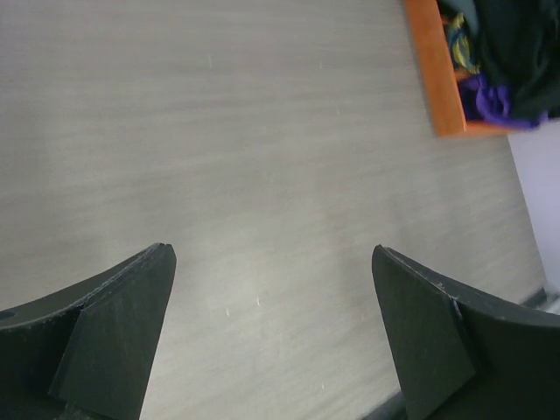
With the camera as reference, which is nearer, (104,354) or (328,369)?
(104,354)

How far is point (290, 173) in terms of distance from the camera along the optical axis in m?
0.403

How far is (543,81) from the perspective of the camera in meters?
0.504

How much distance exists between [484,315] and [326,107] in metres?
0.405

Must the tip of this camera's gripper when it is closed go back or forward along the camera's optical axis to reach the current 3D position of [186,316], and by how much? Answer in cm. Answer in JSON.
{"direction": "forward", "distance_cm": 17.3}

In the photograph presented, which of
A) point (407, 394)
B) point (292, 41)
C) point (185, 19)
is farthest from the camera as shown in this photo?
point (292, 41)

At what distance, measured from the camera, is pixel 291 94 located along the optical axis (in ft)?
1.379

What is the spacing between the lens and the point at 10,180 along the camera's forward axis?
0.890 ft

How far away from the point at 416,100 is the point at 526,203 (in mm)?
333

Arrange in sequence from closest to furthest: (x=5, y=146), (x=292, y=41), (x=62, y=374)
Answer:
(x=62, y=374), (x=5, y=146), (x=292, y=41)

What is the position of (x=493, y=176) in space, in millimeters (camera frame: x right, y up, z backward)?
(387, 65, -619)

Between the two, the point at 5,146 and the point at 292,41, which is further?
the point at 292,41

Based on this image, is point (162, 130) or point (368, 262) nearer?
point (162, 130)

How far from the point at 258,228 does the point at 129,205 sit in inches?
5.18

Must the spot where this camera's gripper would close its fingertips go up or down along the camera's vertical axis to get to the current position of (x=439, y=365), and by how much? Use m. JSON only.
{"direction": "down", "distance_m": 0.022}

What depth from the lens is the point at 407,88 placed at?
20.95 inches

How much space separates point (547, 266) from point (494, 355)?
77.4 centimetres

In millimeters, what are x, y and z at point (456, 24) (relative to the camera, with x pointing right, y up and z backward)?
(263, 281, -509)

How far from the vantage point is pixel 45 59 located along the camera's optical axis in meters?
0.294

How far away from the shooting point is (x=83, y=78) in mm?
308

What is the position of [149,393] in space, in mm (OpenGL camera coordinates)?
(-115, -158, -297)

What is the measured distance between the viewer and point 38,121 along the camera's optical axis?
28.6 cm

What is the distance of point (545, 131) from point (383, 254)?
69.9 centimetres

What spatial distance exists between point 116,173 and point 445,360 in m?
0.303

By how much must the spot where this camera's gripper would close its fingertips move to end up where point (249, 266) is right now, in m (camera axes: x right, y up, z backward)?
(-0.029, -0.039, -0.211)

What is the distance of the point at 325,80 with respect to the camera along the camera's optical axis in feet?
1.477

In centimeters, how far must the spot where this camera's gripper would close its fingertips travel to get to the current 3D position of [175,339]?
21.4
